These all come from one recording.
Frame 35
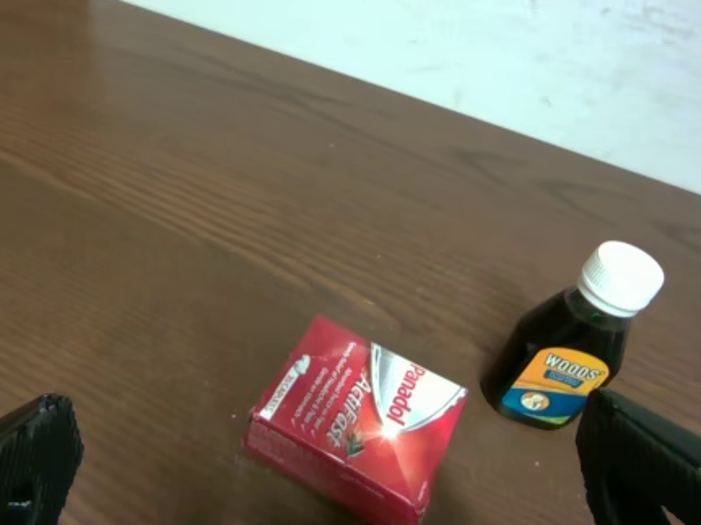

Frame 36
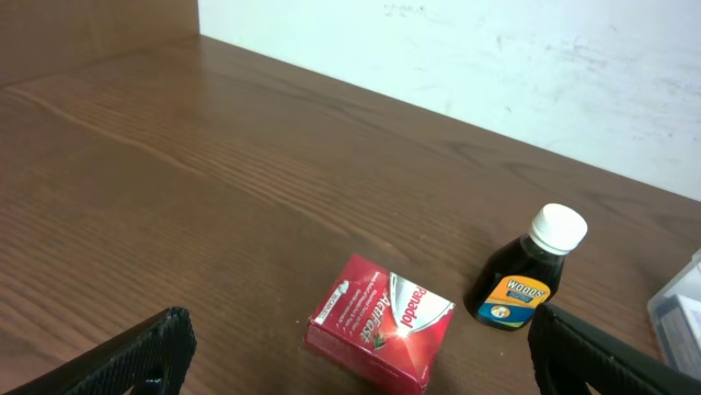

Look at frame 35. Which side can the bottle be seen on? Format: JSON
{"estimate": "right"}

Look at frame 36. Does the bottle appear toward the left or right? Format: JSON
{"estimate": "right"}

